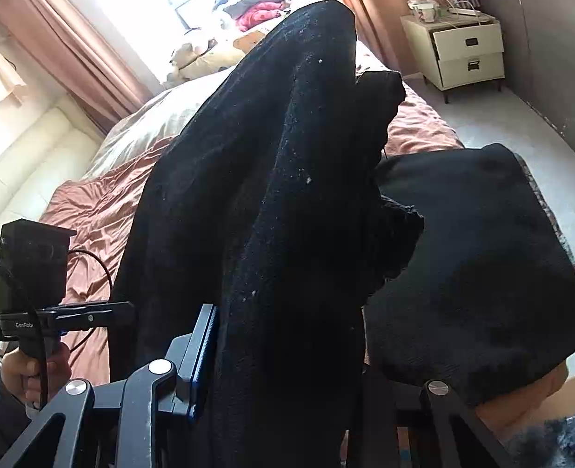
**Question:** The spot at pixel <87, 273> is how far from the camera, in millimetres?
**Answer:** Looking through the camera, the spot at pixel <87, 273> is about 405mm away.

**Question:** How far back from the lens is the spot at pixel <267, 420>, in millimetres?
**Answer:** Relative to the camera, the spot at pixel <267, 420> sits at a depth of 68mm.

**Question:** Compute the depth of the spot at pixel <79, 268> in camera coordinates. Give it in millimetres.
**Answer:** From where the picture was taken, the spot at pixel <79, 268> is about 427mm away.

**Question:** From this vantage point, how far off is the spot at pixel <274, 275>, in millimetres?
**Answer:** As far as I can tell, the spot at pixel <274, 275> is 75mm from the camera.

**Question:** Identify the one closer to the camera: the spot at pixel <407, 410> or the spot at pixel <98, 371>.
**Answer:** Comparing the spot at pixel <407, 410> and the spot at pixel <98, 371>, the smaller distance from the camera belongs to the spot at pixel <407, 410>.

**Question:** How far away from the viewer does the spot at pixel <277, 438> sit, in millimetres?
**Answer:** The camera is separated from the spot at pixel <277, 438> by 67mm.

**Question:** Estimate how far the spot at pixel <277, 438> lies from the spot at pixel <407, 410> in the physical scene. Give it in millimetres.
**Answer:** Measured point to point, the spot at pixel <407, 410> and the spot at pixel <277, 438> are 37mm apart.

